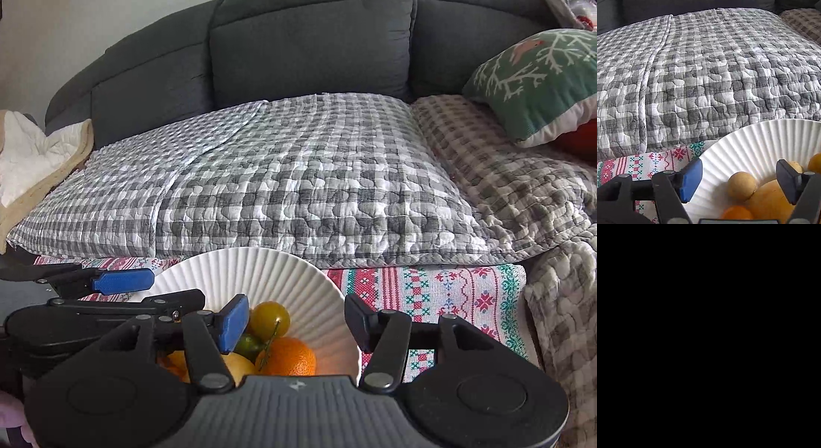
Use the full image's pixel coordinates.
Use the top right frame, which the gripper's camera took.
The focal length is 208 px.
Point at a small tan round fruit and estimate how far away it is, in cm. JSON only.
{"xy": [741, 186], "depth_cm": 17.4}
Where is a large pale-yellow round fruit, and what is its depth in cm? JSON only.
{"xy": [770, 200], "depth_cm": 15.7}
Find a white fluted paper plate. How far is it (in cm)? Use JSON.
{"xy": [762, 139], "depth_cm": 22.3}
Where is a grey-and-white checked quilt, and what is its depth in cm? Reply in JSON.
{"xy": [695, 70], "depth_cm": 29.2}
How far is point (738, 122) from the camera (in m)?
0.26
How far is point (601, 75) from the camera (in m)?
0.28
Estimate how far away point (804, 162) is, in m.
0.21
